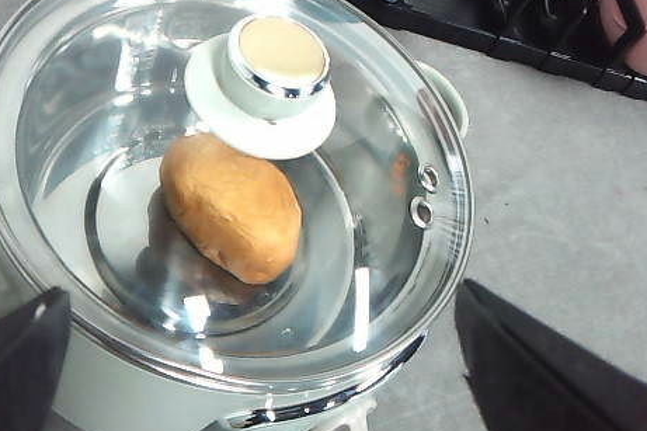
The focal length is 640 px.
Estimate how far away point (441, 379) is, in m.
0.426
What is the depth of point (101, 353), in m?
0.239
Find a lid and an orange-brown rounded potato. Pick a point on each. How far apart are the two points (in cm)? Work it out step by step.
Lid: pixel (80, 105), depth ≈ 35.7 cm
Orange-brown rounded potato: pixel (230, 200), depth ≈ 33.3 cm
Gap in the image plane ≈ 9.9 cm
Depth gap = 35.7 - 33.3 = 2.4 cm
Total distance = √(gap in the image plane² + depth gap²) = √(9.9² + 2.4²) = 10.2 cm
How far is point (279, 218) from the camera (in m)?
0.339
